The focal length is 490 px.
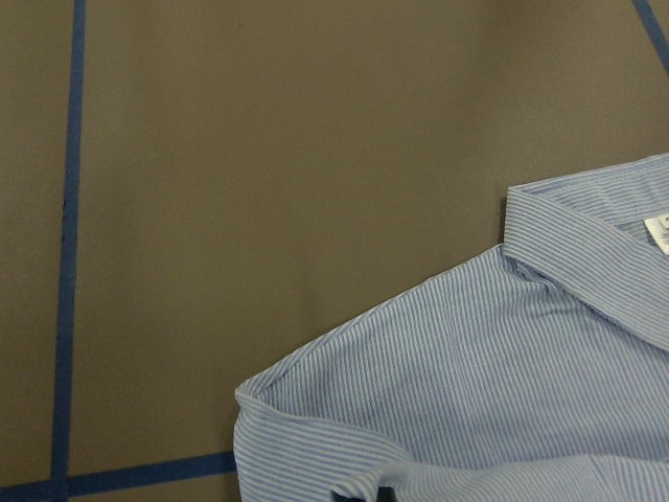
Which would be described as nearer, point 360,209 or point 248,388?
point 248,388

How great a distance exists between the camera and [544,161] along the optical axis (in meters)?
0.295

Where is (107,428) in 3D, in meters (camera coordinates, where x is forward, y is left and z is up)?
(0.259, 0.122, -0.093)

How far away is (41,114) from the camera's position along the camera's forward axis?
332 mm

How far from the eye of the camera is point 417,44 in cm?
33.0

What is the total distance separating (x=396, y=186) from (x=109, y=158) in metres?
0.186

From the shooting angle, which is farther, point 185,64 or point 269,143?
point 185,64

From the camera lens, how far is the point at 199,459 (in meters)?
0.251

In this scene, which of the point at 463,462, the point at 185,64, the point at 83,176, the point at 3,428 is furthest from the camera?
the point at 185,64

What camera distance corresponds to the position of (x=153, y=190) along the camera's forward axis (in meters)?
0.306

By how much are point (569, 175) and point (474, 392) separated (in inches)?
5.59

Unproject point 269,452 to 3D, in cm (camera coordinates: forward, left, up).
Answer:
(23.8, 3.2, -9.7)

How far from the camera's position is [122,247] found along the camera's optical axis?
29.4cm

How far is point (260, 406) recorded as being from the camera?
24.5cm

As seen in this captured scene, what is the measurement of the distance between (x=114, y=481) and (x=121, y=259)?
0.122 m

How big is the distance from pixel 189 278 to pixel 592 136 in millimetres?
259

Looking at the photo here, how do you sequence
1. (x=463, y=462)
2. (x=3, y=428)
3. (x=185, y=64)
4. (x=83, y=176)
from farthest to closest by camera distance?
(x=185, y=64) > (x=83, y=176) > (x=3, y=428) > (x=463, y=462)

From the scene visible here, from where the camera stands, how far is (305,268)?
0.282m

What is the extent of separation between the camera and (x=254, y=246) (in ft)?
0.948

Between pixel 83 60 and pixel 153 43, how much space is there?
51 mm

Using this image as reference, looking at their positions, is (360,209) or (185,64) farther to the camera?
(185,64)

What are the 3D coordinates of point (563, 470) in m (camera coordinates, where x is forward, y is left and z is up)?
(0.207, -0.098, -0.092)

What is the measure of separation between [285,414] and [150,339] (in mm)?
92
